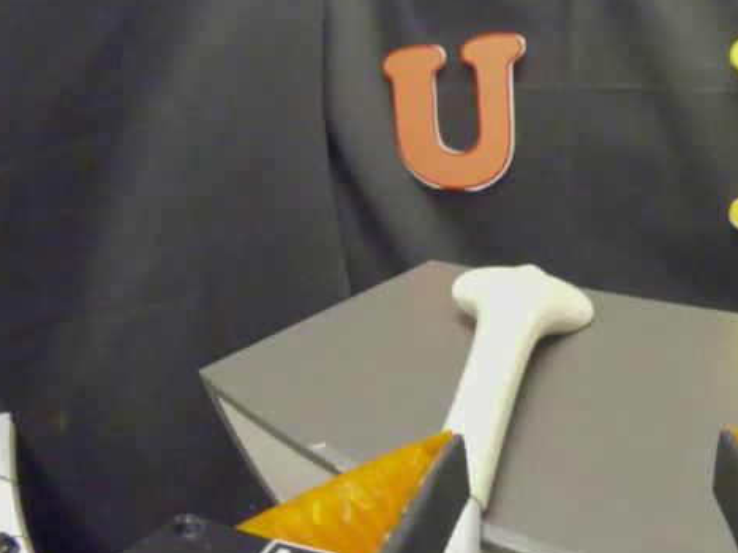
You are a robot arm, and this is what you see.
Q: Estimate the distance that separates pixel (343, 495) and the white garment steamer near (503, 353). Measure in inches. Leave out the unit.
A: 7.7
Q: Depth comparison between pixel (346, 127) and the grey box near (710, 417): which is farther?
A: pixel (346, 127)
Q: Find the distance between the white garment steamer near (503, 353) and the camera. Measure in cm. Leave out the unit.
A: 29.7
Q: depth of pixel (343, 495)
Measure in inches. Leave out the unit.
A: 4.9
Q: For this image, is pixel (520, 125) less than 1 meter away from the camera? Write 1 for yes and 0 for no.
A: 1
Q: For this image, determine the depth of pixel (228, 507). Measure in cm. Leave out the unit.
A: 103.2
